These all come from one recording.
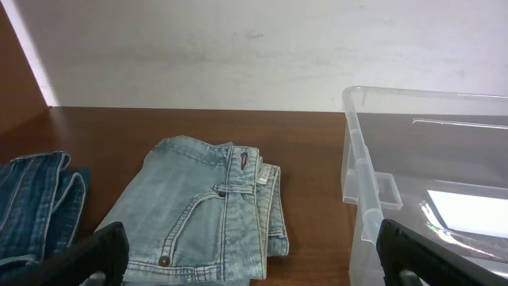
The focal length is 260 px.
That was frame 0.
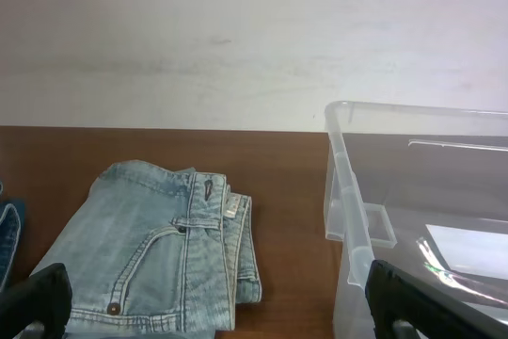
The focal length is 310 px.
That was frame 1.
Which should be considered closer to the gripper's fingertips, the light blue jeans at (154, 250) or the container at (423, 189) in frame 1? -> light blue jeans
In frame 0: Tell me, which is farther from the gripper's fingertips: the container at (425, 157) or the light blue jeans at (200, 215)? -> container
